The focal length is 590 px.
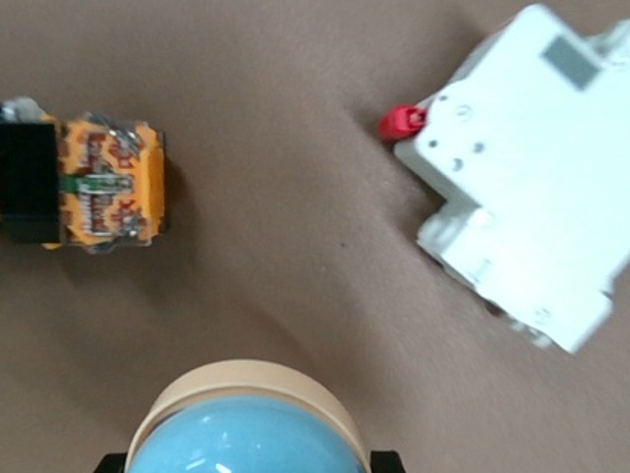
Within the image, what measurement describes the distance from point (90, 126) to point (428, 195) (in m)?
0.098

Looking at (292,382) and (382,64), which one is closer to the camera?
(292,382)

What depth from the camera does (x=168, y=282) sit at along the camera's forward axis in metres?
0.182

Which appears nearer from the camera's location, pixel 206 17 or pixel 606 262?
pixel 606 262

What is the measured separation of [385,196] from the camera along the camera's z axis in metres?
0.181

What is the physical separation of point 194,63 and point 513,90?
0.091m

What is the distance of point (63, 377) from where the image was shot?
0.184 m

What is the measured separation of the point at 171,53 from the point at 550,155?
4.31 inches

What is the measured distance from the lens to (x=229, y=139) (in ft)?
0.584

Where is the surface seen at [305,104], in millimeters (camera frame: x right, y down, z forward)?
(-3, -39, 178)

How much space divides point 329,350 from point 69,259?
8.6 centimetres

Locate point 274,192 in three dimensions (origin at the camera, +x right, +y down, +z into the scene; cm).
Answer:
(-1.2, -1.3, 18.0)

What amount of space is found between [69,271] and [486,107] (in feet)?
0.428

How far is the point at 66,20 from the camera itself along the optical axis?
17.3 cm

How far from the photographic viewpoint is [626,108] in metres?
0.146

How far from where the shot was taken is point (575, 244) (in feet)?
0.488

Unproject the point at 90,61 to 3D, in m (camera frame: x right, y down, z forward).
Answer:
(-0.067, -0.052, 0.175)

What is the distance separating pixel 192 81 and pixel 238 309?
71 mm

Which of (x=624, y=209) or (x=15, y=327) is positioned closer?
(x=624, y=209)

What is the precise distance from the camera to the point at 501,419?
0.189 m

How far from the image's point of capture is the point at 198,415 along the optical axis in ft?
0.411
